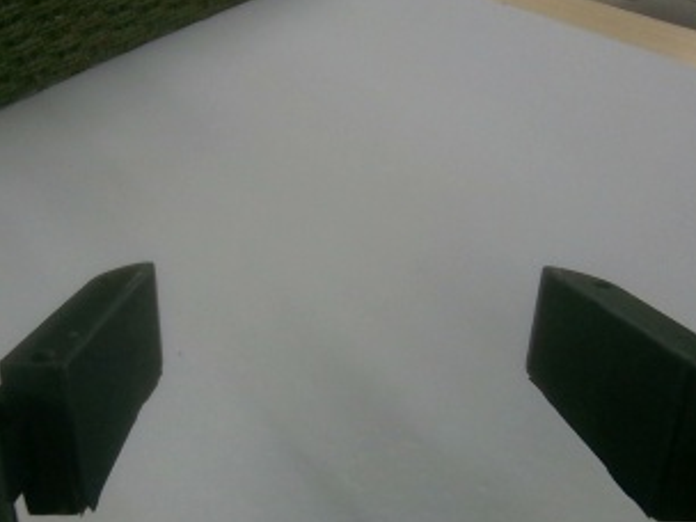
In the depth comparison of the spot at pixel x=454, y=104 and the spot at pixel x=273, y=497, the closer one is the spot at pixel x=273, y=497.
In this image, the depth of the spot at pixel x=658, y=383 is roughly 8 cm.
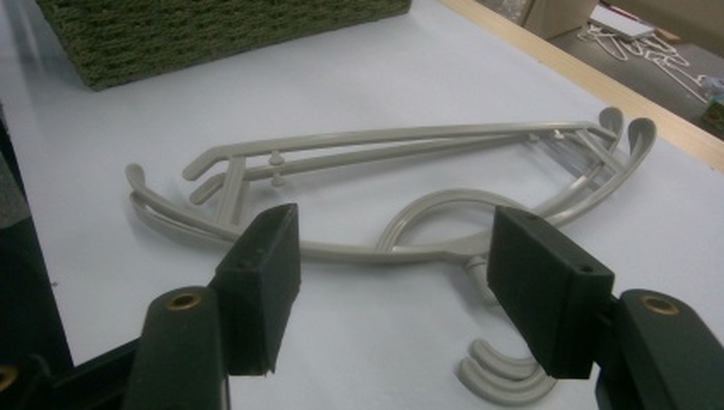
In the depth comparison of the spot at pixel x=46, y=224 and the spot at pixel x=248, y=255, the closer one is the spot at pixel x=248, y=255.
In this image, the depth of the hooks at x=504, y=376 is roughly 21 cm.
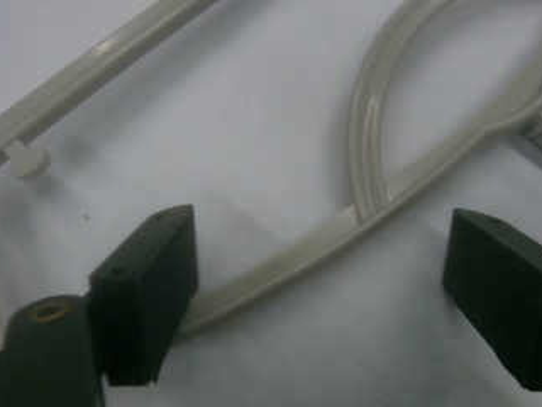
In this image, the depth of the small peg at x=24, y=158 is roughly 11 cm.
